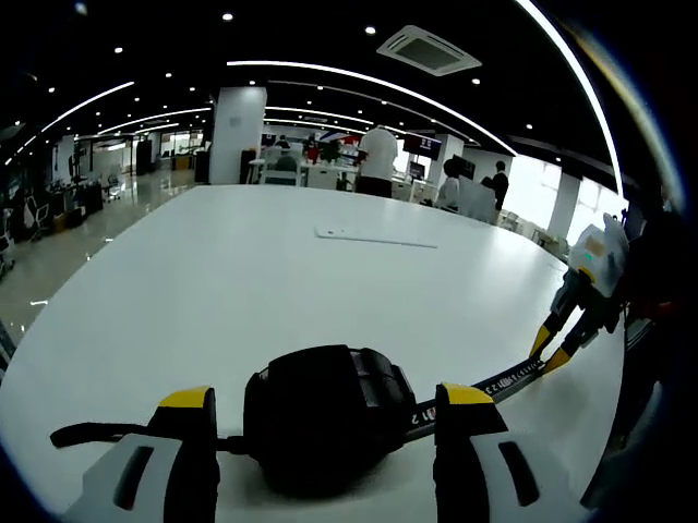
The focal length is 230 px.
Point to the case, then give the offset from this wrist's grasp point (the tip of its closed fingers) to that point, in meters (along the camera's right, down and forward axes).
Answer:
(326, 414), offset (-0.008, -0.009, -0.041)

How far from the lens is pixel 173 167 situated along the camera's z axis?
431.3cm

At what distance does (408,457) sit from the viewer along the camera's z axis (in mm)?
121

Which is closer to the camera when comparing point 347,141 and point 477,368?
point 477,368

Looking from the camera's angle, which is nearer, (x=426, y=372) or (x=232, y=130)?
(x=426, y=372)

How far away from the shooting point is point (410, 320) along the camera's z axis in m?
0.256

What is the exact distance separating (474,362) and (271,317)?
221 millimetres

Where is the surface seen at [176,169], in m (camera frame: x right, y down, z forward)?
(-4.146, -2.765, 4.375)

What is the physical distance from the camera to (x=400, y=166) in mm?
5112

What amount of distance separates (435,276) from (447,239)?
291 millimetres

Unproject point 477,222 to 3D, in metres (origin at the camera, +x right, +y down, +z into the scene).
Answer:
(0.743, -0.297, 1.069)

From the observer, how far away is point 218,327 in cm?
19.8

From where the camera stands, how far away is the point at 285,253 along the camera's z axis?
35.4 cm

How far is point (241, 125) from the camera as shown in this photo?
12.982ft

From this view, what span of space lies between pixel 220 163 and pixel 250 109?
1403 millimetres

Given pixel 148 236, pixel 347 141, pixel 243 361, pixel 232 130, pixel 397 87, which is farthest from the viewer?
pixel 347 141

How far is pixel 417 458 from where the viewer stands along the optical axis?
4.70 inches

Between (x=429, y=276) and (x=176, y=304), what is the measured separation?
36.6cm
